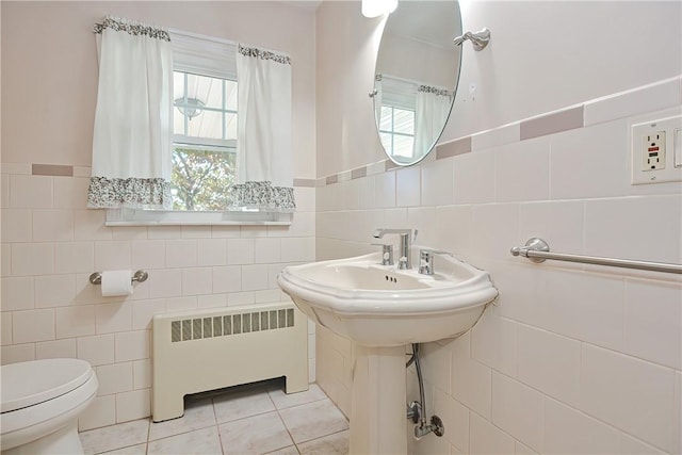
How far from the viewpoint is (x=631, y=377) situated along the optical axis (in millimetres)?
717

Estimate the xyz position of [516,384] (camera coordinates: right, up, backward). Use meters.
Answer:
(0.48, -0.42, -0.96)

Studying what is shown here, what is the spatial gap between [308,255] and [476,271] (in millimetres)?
1305

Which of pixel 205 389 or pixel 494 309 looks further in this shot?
pixel 205 389

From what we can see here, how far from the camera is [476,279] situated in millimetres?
985

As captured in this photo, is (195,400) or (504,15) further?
(195,400)

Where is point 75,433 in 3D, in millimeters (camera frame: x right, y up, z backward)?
(-1076, -832, -1434)

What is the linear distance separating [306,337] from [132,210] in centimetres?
117

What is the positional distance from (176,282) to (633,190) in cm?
192

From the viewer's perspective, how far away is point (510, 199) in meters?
0.95

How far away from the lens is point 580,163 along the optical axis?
31.2 inches

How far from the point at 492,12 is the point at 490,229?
0.63 m

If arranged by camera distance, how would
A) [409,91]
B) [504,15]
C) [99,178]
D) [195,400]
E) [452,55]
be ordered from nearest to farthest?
[504,15] < [452,55] < [409,91] < [99,178] < [195,400]

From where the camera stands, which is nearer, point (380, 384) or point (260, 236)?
point (380, 384)

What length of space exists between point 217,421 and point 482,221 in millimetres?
1624

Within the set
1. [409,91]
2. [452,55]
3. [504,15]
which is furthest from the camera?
[409,91]

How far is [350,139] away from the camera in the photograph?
1801mm

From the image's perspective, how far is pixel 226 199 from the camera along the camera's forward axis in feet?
6.75

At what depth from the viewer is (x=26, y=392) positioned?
1306 millimetres

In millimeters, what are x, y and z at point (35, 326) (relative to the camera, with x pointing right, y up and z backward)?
(-1415, -459, -1642)

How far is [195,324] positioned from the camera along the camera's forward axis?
1862 mm

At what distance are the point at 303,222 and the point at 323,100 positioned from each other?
737mm

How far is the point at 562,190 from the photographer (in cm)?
83
